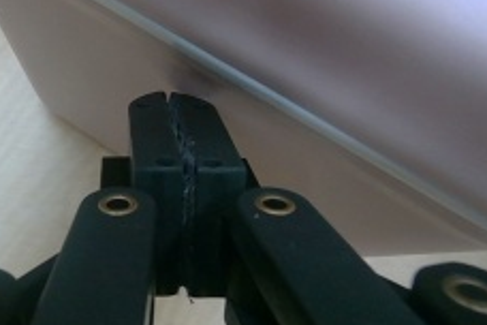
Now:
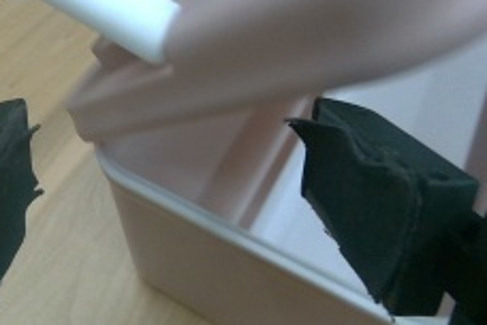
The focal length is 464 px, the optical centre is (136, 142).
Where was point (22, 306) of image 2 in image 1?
[53, 163]
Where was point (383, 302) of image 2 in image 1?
on the gripper
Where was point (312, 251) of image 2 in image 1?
out of view
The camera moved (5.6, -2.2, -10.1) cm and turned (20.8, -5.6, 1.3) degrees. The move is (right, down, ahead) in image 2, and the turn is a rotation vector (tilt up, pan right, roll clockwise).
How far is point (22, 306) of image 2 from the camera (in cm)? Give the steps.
Match in image 1: (53, 163)
Lens distortion: small
Corrected for the turn = (53, 163) rotated by (-20.8, 5.6, -1.3) degrees = (97, 343)
Parallax in x = 97 − 22 = 75 px
Pixels from centre = 97 − 136 = -39 px
Depth = (focal length × move right − pixels from centre × move ahead) ÷ parallax = (464 × 5.6 − (-39) × (-10.1)) ÷ 75 = (2598.4 − 393.9) ÷ 75 = 2204.5 ÷ 75 = 29.4 cm
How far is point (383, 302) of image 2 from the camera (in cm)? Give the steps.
Match in image 1: it moves with the camera, so can't triangulate
Depth ≈ 8.0 cm
